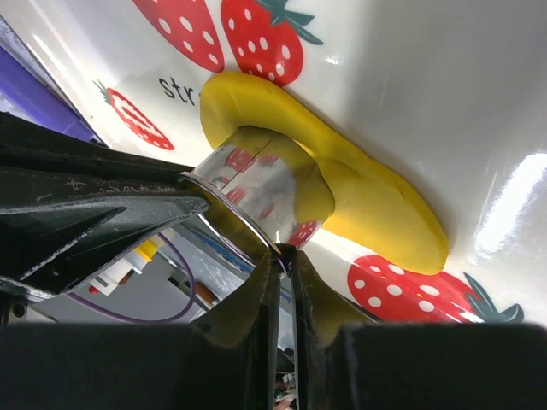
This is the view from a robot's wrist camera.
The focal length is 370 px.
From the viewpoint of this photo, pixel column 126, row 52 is 18.5 cm away.
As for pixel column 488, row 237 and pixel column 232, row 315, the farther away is pixel column 488, row 237.
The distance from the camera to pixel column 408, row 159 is 10.9 cm.
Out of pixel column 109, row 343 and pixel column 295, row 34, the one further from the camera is pixel column 295, row 34.
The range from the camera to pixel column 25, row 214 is 14.0 cm.
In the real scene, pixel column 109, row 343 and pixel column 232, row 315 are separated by 4.9 cm, point to point.
